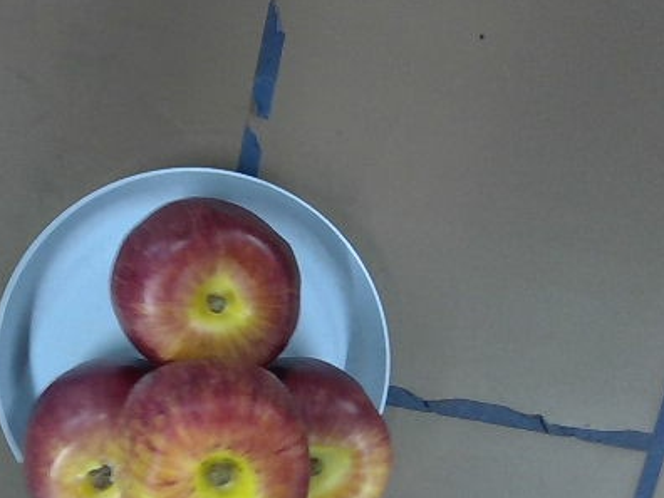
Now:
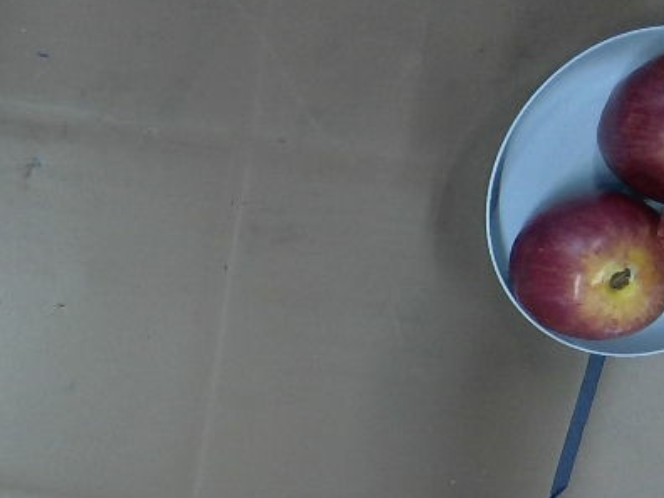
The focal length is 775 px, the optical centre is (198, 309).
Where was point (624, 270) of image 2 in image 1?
[102, 467]
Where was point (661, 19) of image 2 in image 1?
[209, 157]
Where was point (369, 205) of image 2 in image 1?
out of view
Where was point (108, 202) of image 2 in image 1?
out of view
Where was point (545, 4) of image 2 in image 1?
[70, 131]
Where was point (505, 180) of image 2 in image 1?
[35, 333]
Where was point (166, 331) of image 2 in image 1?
out of view
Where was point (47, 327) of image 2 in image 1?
out of view
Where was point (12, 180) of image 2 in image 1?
out of view
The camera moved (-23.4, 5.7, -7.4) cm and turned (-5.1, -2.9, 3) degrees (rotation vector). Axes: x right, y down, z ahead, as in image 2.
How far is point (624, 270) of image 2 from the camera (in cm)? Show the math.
Same point in image 1: (102, 467)
Lens distortion: small
With the camera's turn undone = (102, 467) rotated by (5.1, 2.9, -3) degrees = (149, 399)
Parallax in x = 149 − 624 = -475 px
Pixels from centre = 149 − 198 = -49 px
Depth = (focal length × move right − pixels from centre × move ahead) ÷ parallax = (775 × (-23.4) − (-49) × (-7.4)) ÷ (-475) = (-18135 − 362.6) ÷ (-475) = -18497.6 ÷ (-475) = 38.9 cm
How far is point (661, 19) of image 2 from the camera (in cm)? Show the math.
Same point in image 1: (209, 157)
Lens distortion: small
With the camera's turn undone = (209, 157) rotated by (5.1, 2.9, -3) degrees = (239, 82)
Parallax in x = 239 − 661 = -422 px
Pixels from centre = 239 − 198 = 41 px
Depth = (focal length × move right − pixels from centre × move ahead) ÷ parallax = (775 × (-23.4) − 41 × (-7.4)) ÷ (-422) = (-18135 − (-303.4)) ÷ (-422) = -17831.6 ÷ (-422) = 42.3 cm
